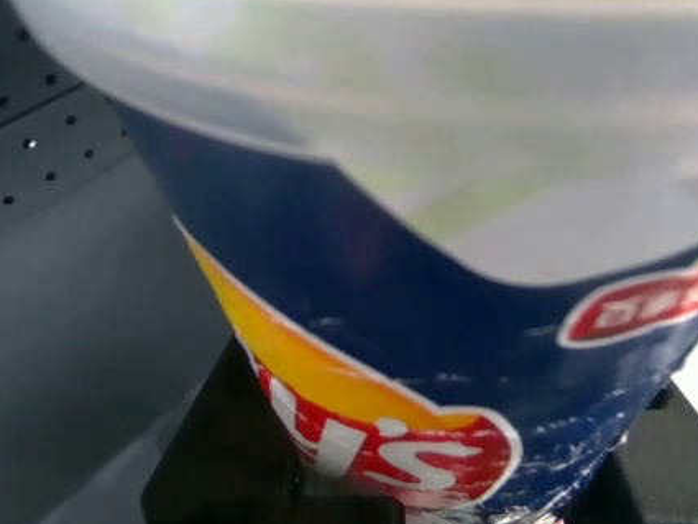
> How far do you reckon the spot at <130, 163> is from the spot at <263, 449>?
[1] 137 mm
[2] 205 mm
[3] 308 mm
[3]
> Checking: how far is the spot at <63, 114> from my camera right now?
[1] 32 mm
[2] 141 mm
[3] 297 mm
[4] 67 mm
[3]
> depth of the spot at <130, 163>
[1] 850 mm
[2] 344 mm
[3] 541 mm
[2]
> Find the depth of the spot at <51, 101>.
[1] 290 mm
[2] 406 mm
[3] 207 mm
[4] 148 mm
[1]
> Between the spot at <12, 30> and the spot at <53, 240>, how much farther out is the latter?
[1] 24 mm
[2] 53 mm
[2]
> Depth of the spot at <2, 30> from the viewer?
[1] 63 mm
[2] 513 mm
[3] 127 mm
[4] 256 mm
[4]
